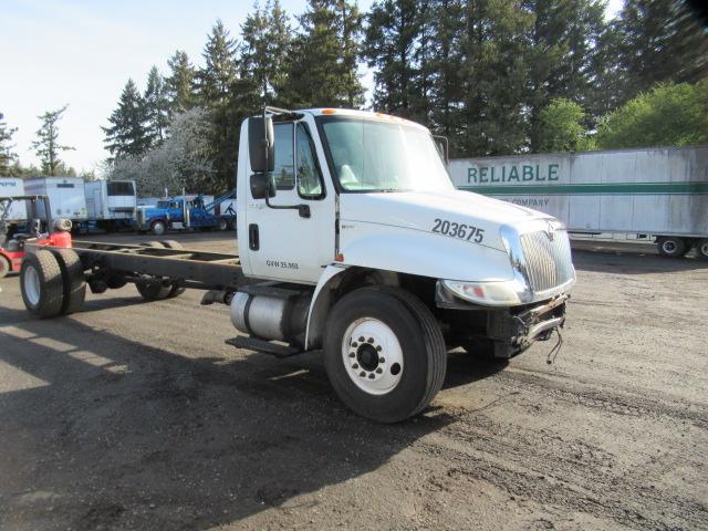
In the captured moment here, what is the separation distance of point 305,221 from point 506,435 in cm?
258

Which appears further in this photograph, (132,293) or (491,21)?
(491,21)

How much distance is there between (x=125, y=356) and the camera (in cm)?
673

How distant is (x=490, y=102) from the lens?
118ft

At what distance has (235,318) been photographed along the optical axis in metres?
5.77

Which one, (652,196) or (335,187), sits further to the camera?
(652,196)

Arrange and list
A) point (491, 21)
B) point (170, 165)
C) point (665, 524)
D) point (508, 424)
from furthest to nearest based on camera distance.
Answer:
point (170, 165), point (491, 21), point (508, 424), point (665, 524)

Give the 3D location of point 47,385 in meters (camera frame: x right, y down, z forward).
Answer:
(-3.18, 1.24, 5.70)

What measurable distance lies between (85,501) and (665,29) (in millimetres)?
5342

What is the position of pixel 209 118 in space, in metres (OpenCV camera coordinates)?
(-13.76, -13.97, 52.44)

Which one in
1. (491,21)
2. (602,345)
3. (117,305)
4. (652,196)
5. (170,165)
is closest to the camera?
(602,345)

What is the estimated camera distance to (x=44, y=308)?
28.6 feet

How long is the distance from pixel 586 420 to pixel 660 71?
3.04 m

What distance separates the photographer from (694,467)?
389cm

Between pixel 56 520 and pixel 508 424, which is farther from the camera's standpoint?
pixel 508 424

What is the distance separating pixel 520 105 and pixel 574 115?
12.9 feet

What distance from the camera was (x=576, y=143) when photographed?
39.4 meters

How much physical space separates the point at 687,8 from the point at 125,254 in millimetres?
7728

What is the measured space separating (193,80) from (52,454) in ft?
226

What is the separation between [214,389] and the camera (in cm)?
552

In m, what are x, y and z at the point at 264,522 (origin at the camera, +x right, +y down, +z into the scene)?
(-0.52, 1.51, 3.24)

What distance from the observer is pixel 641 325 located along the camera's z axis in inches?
332

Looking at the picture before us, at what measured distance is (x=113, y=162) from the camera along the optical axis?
6341cm
